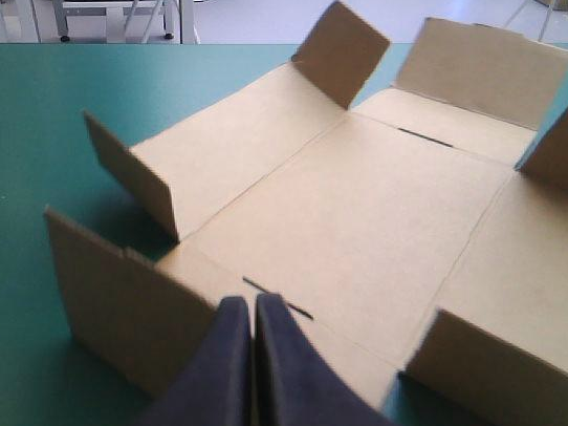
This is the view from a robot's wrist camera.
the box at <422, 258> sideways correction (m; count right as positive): +0.13
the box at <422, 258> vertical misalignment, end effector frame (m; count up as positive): -0.11
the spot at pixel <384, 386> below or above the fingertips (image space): below
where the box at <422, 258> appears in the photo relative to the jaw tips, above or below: above
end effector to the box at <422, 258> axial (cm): 25
